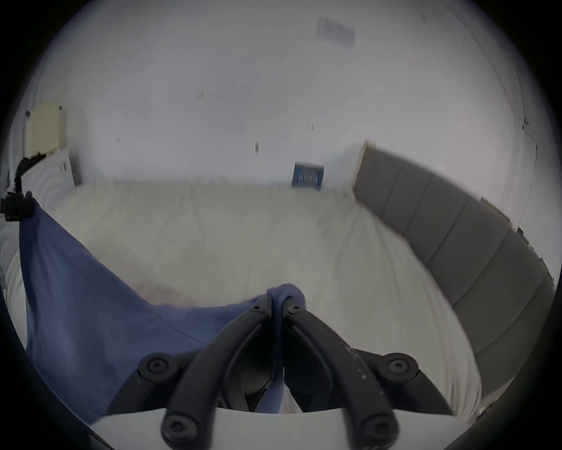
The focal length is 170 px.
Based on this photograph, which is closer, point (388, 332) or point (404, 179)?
point (388, 332)

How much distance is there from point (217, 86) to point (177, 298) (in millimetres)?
942

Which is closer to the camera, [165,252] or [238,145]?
[165,252]

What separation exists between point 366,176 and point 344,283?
2.067ft

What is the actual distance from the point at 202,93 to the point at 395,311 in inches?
46.14

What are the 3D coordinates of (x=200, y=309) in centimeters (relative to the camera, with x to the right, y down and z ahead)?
(-14.3, 14.8, 24.9)

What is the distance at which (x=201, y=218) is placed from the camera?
0.514m

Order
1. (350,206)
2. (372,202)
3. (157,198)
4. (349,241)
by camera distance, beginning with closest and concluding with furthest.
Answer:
(349,241) < (157,198) < (372,202) < (350,206)

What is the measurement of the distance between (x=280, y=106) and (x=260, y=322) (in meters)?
0.936

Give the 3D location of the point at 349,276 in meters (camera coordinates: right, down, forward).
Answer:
(0.170, 0.127, 0.382)

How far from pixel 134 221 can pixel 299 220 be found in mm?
594

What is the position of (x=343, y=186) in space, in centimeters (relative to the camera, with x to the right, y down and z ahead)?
(39.5, -24.5, 98.4)

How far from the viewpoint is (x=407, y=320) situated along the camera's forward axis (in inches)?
10.54

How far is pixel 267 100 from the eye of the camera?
703 millimetres

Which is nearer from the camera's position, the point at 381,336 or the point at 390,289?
the point at 381,336

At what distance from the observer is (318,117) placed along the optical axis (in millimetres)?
769

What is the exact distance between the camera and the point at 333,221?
600 millimetres

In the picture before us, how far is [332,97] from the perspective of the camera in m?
0.706

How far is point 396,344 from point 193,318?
39.5cm

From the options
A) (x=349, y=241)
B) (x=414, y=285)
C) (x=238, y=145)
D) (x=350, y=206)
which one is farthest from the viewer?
(x=238, y=145)

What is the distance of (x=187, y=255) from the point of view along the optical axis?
0.371m

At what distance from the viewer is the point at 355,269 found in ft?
1.314

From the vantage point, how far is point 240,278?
34.6cm
